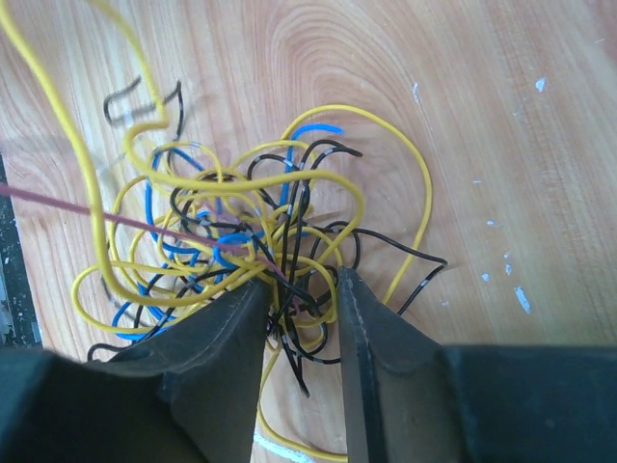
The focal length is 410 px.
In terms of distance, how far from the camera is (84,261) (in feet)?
0.632

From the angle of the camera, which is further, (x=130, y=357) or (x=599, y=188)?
(x=599, y=188)

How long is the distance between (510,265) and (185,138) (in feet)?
0.443

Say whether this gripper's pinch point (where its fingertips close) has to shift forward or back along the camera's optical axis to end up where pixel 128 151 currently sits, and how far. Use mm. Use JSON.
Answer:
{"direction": "forward", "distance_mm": 33}

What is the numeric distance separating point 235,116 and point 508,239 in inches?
4.42

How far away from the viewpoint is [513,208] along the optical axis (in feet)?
0.441

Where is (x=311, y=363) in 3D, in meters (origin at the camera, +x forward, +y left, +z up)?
(0.157, -0.001, -0.050)

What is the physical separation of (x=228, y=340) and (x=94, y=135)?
14.9 cm

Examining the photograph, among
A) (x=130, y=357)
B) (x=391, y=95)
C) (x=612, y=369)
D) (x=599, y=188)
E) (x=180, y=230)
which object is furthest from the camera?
(x=180, y=230)

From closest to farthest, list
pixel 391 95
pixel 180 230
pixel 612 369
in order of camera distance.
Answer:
pixel 612 369, pixel 391 95, pixel 180 230

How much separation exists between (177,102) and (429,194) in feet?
0.365

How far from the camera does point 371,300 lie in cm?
10.9

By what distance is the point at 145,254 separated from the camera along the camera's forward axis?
0.183m

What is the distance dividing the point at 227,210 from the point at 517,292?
0.358 ft

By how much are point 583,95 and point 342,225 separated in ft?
0.291

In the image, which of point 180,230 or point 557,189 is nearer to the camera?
point 557,189

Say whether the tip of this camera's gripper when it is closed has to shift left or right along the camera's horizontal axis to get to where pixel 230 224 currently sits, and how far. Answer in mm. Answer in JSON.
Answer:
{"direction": "left", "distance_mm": 27}

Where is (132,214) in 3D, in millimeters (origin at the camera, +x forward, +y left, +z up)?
(184, 78, 7)

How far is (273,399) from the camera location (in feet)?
0.532

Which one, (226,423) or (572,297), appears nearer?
(226,423)

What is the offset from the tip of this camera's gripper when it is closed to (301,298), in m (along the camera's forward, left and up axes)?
(0.004, 0.000, -0.008)

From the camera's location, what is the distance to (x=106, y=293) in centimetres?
18.8

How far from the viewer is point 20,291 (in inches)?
8.66

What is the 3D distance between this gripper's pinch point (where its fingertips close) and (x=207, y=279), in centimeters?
3.9

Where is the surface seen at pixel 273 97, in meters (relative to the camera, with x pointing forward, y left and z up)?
(0.162, 0.014, 0.052)

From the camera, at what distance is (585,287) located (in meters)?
0.128

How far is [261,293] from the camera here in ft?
0.426
